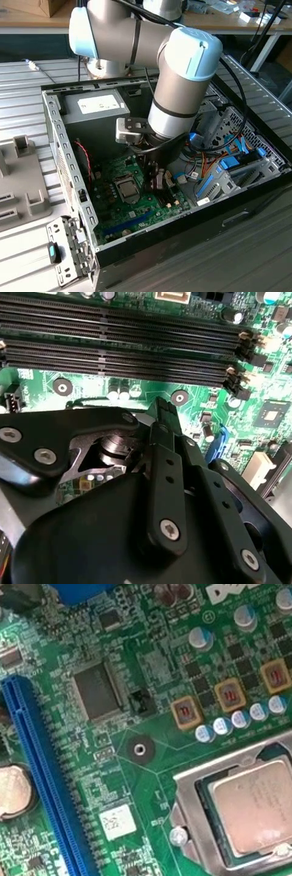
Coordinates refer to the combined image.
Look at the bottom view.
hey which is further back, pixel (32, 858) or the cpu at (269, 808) pixel (32, 858)
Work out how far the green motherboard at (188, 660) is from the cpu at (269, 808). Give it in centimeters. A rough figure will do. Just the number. 7
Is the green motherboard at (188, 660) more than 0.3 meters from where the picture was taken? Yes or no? no
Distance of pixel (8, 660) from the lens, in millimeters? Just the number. 196
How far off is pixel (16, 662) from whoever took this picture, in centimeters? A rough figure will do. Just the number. 20
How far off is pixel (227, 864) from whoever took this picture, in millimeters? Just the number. 164
